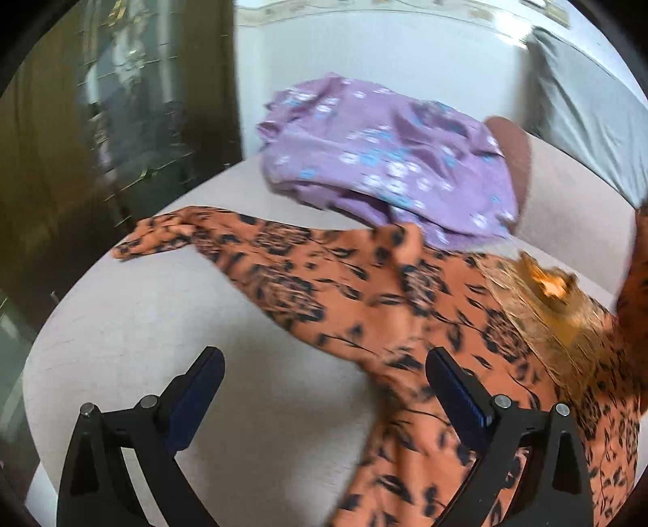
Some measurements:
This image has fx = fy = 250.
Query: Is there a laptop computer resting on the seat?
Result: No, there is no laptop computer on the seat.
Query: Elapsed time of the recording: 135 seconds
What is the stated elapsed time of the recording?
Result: 135 seconds
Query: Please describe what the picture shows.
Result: A dark two-jawed gripper is positioned above a pale upholstered seat on which lie an orange garment with a dark floral pattern and a folded purple floral fabric, with a grey-blue cushion behind them.
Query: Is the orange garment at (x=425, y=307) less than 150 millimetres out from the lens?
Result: nope
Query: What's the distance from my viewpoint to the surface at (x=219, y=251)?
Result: 267 millimetres
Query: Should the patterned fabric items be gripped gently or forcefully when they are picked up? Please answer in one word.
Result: Gently
